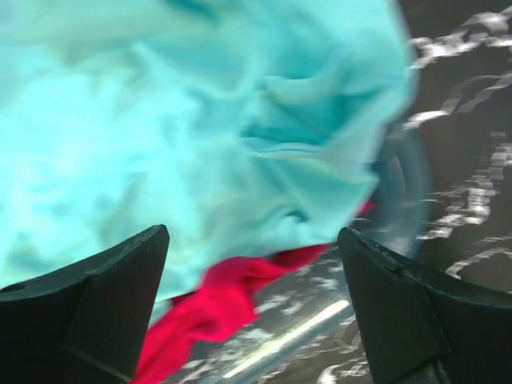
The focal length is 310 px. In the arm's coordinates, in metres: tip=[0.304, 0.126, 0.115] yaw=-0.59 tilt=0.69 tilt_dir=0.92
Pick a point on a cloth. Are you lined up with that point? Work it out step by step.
Cloth: pixel (186, 323)
Going straight down, the gripper lands at: (248, 203)
Gap right in the picture ~ -0.046 m
Gap up in the picture ~ -0.091 m
Picture right, in the arm's axes = (cos(yaw), sin(yaw)) = (cos(-0.59), sin(-0.59)) = (0.831, -0.556)
Picture up, in the arm's axes = (-sin(yaw), cos(yaw)) = (0.556, 0.831)
Move = gap right * picture right + gap up * picture up = -0.046 * (0.831, -0.556) + (-0.091) * (0.556, 0.831) = (-0.089, -0.050) m
Target = tip + move = (0.304, 0.126) + (-0.089, -0.050) = (0.215, 0.076) m
Distance to move = sqrt((-0.089)**2 + (-0.050)**2) = 0.102 m
Lined up (within 0.02 m)? 0.102 >= 0.02, so no
